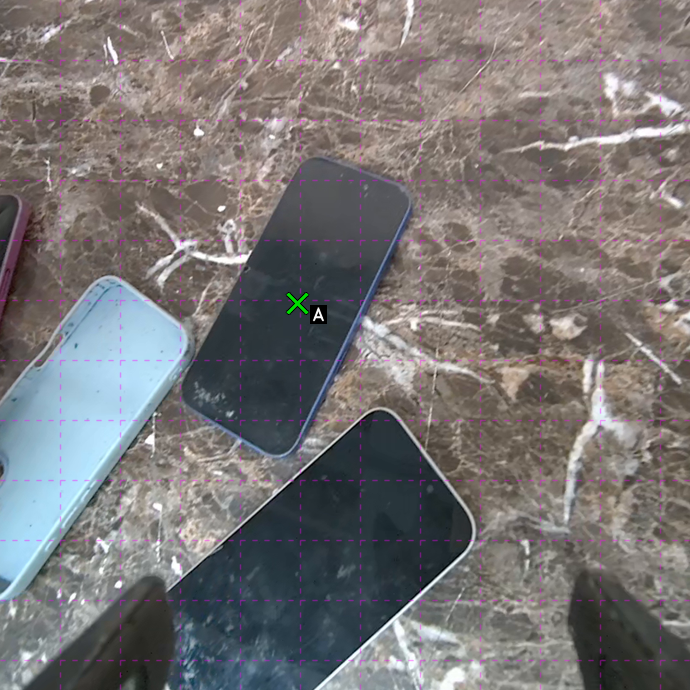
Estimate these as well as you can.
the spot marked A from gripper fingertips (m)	0.17
